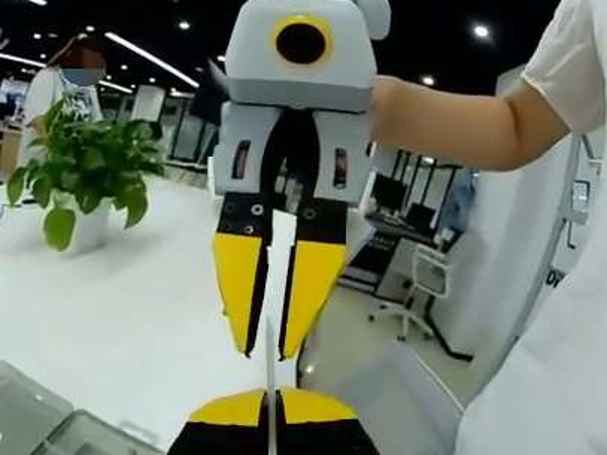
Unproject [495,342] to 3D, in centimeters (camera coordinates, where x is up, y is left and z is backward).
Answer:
(-77.4, -139.8, -183.1)

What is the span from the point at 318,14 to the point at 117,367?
402 millimetres

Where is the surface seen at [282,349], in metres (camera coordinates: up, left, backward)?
(-0.046, 0.007, -0.112)

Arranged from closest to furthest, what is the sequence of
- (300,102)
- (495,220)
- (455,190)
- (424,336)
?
(300,102) < (495,220) < (424,336) < (455,190)

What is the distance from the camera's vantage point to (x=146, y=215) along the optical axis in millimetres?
973

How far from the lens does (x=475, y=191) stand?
256.8 centimetres

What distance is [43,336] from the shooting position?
0.290 metres

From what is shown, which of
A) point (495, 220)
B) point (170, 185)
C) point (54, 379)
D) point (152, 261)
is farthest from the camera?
point (495, 220)

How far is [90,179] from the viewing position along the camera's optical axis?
507 mm

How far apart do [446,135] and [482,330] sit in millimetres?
2256

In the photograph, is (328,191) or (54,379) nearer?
(328,191)

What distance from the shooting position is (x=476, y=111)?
284 mm

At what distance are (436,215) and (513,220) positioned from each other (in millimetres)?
1363

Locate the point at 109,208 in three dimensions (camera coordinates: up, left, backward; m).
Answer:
(0.051, 0.433, -0.611)

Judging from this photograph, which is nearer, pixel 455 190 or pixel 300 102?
pixel 300 102

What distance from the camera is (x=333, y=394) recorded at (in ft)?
1.027

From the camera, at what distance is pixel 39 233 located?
1.824ft

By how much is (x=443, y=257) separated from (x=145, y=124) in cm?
255.5

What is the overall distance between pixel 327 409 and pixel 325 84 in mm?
142

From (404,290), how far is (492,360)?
3.876ft

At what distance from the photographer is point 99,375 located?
28.2cm

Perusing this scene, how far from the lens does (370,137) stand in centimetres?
16.0

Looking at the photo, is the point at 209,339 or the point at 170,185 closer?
the point at 209,339
